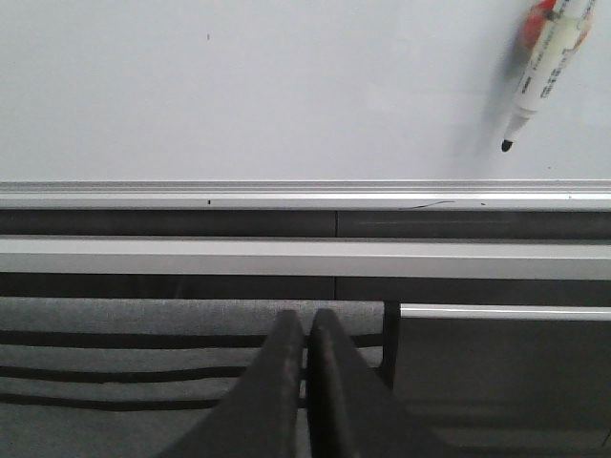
Prompt: Is the marker at 565,23 beyond where the jaws end up after a 32 centimetres advance along their pointing direction?
Response: Nope.

Prompt: How big is the sideways gap from the hand to the marker at 565,23, and which way? (Unit: centimetres) Just the number. Use signs: + is right.
Response: 12.0

